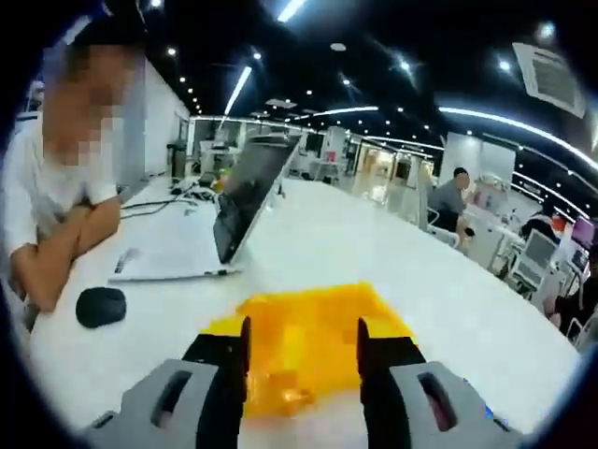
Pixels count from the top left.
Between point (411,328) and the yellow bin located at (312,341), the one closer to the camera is the yellow bin located at (312,341).
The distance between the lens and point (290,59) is 2.49m.
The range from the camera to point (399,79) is 2.33m.
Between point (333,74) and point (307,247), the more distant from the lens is point (333,74).
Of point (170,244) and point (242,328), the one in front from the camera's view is point (242,328).
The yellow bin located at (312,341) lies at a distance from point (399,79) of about 3.73m.
